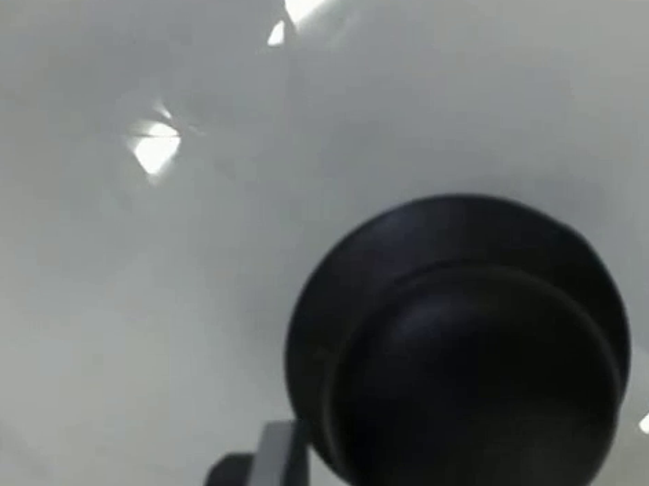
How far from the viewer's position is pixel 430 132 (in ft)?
0.688

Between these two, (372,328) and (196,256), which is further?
(196,256)

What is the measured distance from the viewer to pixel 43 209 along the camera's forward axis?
0.704 ft

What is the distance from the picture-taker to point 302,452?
14.4cm

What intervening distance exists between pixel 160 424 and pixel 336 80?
8.5 cm

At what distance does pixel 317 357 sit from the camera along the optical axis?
17.5 centimetres

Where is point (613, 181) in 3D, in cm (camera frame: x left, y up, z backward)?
(-6.1, 1.3, -21.1)

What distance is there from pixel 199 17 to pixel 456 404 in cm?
9.3

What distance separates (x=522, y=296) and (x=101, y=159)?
95mm

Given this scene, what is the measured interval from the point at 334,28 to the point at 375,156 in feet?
0.087

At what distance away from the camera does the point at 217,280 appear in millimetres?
218

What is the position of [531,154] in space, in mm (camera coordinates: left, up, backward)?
(-43, 18, -210)

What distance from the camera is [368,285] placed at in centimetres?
17.1

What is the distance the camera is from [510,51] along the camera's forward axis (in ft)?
0.674

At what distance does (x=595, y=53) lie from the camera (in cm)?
20.5

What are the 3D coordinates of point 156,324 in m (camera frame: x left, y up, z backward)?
(0.036, -0.018, -0.220)

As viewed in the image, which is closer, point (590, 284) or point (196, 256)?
point (590, 284)

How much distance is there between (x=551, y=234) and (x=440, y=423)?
40 mm

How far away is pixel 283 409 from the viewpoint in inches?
8.83

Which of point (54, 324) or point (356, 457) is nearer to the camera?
point (356, 457)
